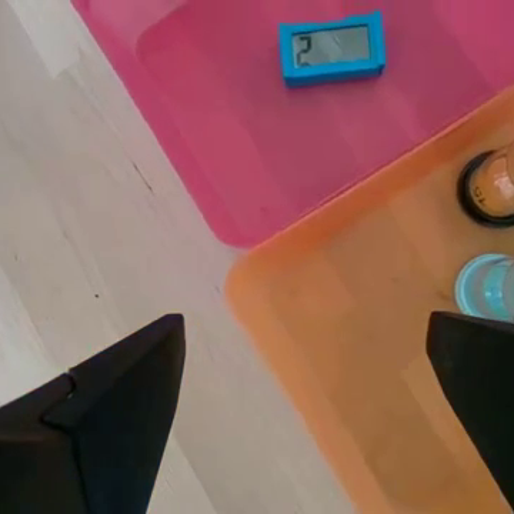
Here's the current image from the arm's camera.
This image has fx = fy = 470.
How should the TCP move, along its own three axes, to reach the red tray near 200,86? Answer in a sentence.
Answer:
It's 5.6 centimeters left, 5.3 centimeters up and 23.0 centimeters forward in the gripper's frame.
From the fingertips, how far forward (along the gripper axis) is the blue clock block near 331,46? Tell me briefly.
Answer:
Around 21.6 centimeters to go.
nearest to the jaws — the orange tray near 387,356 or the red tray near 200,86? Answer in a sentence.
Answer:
The orange tray is the nearer one.
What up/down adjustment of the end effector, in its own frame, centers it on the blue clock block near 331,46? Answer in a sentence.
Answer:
It's 7.7 centimeters up.
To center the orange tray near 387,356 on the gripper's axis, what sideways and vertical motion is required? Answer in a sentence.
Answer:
You'd move 6.1 centimeters right and 10.0 centimeters down.
